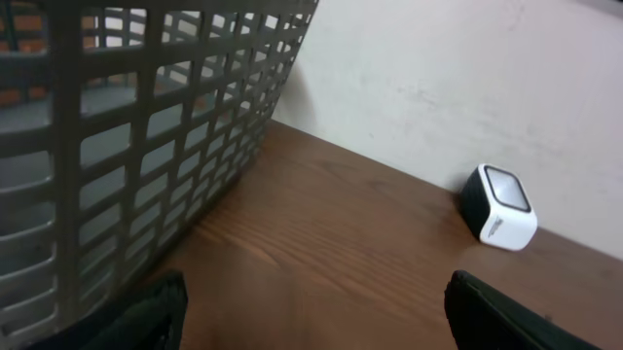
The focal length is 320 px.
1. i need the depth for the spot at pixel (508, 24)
Roughly 0.48 meters.
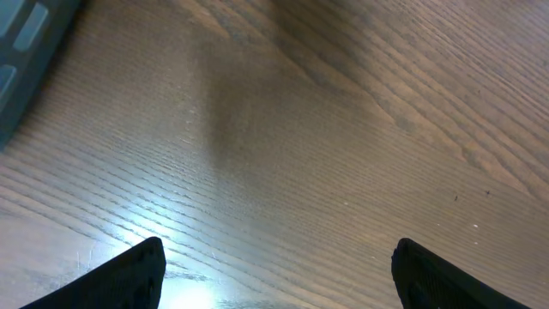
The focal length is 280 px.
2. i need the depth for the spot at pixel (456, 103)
Roughly 0.27 meters.
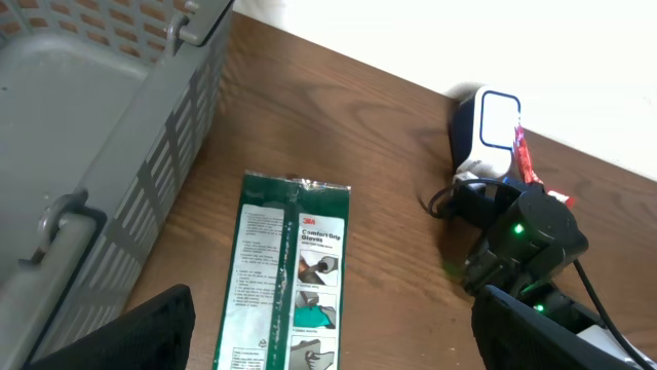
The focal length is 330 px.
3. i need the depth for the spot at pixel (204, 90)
Roughly 0.30 meters.
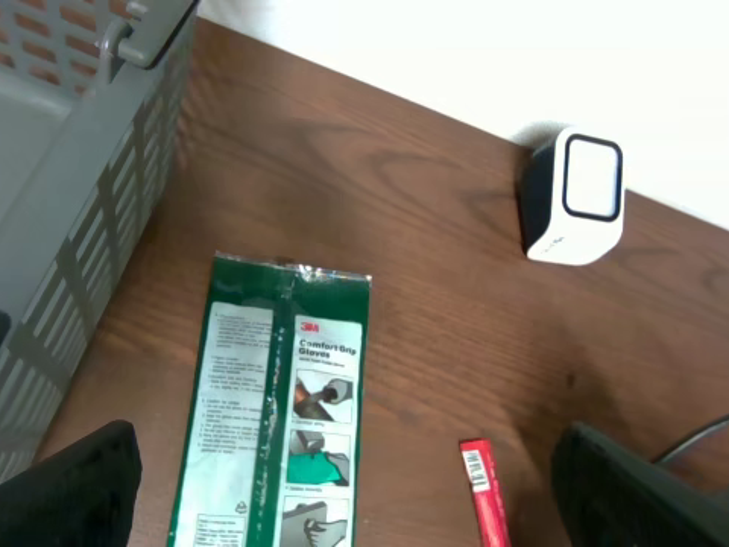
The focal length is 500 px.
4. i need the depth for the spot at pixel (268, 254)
Roughly 0.45 meters.
